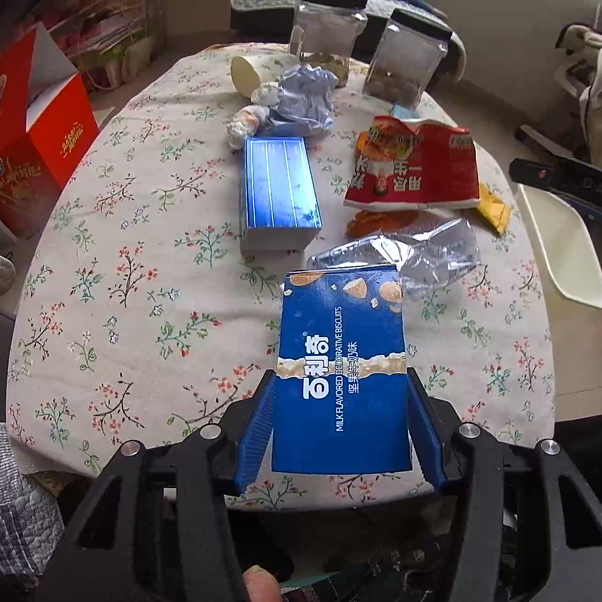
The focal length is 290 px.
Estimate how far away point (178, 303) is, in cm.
21.6
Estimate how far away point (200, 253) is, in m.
0.23
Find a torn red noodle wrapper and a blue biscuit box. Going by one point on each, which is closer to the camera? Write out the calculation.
Torn red noodle wrapper: at (416, 167), depth ≈ 25.1 cm
Blue biscuit box: at (341, 371), depth ≈ 11.5 cm
Compare the depths: 11.5 < 25.1
Answer: blue biscuit box
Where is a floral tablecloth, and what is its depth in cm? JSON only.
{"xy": [128, 287], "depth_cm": 20.7}
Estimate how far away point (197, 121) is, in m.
0.28
